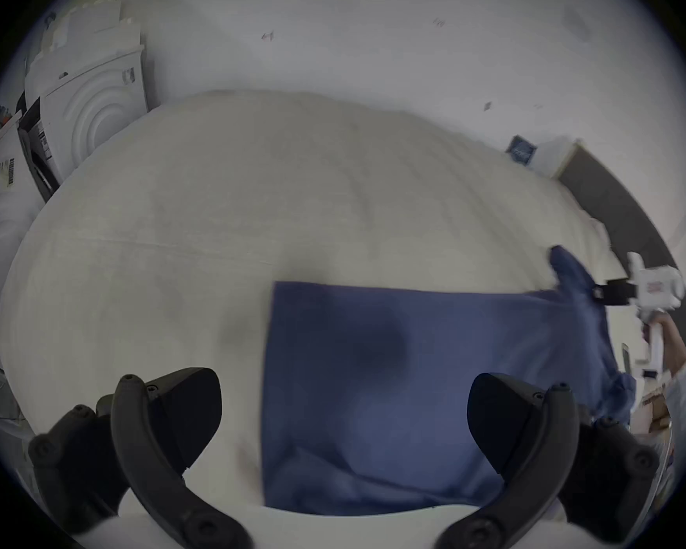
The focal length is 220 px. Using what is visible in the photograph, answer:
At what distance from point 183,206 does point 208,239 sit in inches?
3.02

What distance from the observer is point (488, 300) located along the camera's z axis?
0.227 meters

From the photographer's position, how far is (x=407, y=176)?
340 mm

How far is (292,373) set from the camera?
0.156 meters

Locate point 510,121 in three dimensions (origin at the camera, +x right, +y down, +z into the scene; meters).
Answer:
(0.789, -0.718, 0.680)

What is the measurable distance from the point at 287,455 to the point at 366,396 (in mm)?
75

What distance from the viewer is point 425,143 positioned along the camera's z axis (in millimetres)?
475

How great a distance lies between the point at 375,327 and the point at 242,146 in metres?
0.358

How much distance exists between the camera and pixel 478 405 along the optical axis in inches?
2.70

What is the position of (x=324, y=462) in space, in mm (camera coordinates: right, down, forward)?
(-14, 136, 123)

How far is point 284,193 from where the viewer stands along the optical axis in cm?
26.3

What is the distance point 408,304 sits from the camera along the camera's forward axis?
20.6cm

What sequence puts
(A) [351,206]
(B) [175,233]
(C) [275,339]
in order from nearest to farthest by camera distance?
(C) [275,339] → (B) [175,233] → (A) [351,206]

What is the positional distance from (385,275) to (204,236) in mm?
196

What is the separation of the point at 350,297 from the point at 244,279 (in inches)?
3.87

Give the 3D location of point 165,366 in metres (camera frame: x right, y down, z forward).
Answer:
(-0.146, 0.076, 0.135)

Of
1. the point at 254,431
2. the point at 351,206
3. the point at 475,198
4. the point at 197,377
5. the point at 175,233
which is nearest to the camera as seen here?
the point at 197,377

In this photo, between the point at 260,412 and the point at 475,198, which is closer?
the point at 260,412

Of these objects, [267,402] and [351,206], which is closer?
[267,402]

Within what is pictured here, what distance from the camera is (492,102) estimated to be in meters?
0.632

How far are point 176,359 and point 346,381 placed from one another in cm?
14.1

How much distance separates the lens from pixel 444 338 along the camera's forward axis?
192 mm

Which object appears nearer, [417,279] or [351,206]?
[417,279]
